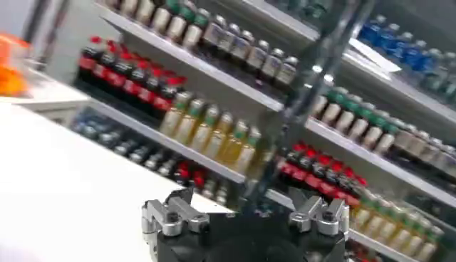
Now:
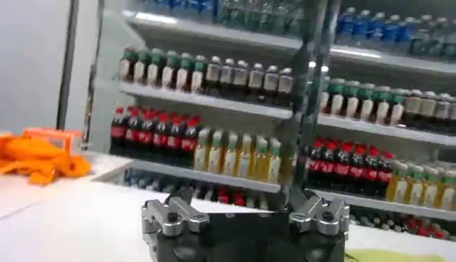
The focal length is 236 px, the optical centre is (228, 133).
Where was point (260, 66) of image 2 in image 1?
[265, 45]
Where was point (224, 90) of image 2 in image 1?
[218, 57]
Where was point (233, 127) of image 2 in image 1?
[217, 101]
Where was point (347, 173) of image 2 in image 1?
[316, 186]
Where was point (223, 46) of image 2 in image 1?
[234, 9]
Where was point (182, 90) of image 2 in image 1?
[174, 41]
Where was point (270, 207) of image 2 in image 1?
[229, 196]
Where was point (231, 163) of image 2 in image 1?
[203, 138]
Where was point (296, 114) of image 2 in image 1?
[287, 110]
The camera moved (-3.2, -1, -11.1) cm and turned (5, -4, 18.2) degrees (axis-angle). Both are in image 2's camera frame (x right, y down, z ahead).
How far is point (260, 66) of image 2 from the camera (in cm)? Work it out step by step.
In image 1: (265, 45)
Lens distortion: small
Without the rotation = (265, 45) rotated by (-5, 4, -18.2) degrees = (255, 57)
Parallax in y = 57 - 66 = -9 px, too small to triangulate
Depth ~ 118.2 cm
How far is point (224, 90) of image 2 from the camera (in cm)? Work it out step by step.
In image 1: (218, 57)
Lens distortion: small
Without the rotation = (218, 57) rotated by (-5, 4, -18.2) degrees = (215, 83)
Parallax in x = 215 - 224 = -9 px, too small to triangulate
Depth ~ 120.2 cm
